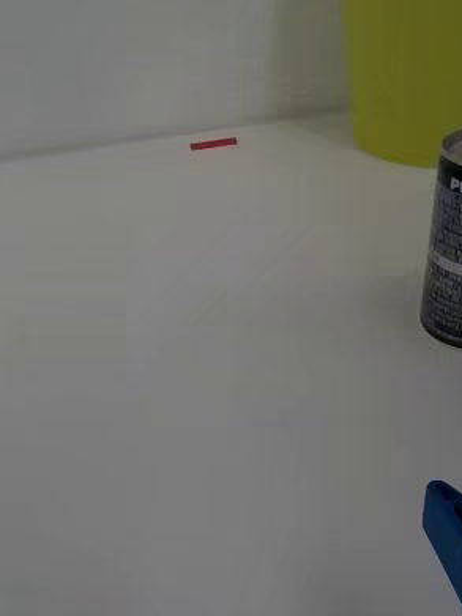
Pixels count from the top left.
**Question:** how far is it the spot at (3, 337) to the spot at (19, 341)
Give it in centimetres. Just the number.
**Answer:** 1.3

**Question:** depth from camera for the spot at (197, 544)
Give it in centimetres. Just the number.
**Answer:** 24.1

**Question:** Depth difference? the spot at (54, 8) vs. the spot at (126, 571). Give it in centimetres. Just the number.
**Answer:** 32.8

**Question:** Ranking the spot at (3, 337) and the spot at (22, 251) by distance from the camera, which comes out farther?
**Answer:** spot at (22, 251)

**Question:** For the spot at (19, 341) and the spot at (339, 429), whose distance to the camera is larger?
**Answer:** spot at (19, 341)

